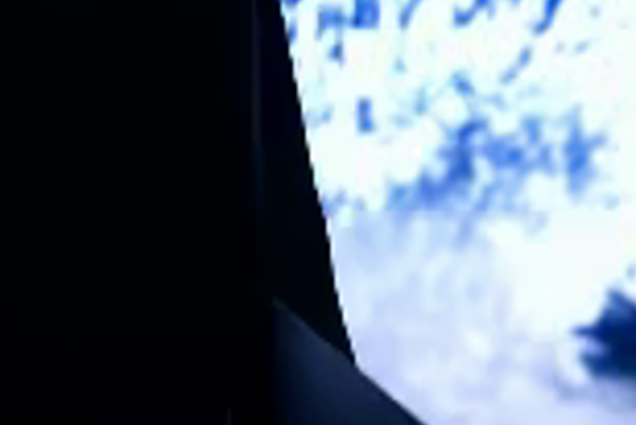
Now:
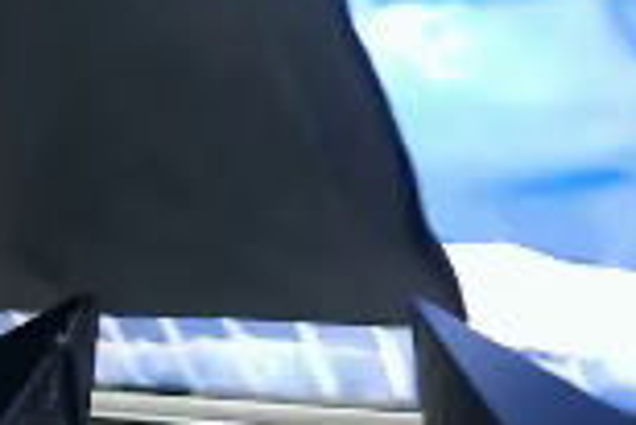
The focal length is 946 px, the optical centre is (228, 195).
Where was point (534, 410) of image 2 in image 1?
on the gripper
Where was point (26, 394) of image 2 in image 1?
on the gripper
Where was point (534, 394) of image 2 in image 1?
on the gripper
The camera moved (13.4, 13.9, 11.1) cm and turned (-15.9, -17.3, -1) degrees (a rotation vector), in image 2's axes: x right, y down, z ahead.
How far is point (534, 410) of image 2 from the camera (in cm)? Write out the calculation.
Same point in image 1: it moves with the camera, so can't triangulate
Depth by eye ≈ 11.7 cm
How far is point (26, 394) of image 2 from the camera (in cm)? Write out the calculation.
Same point in image 1: it moves with the camera, so can't triangulate
Depth by eye ≈ 12.9 cm
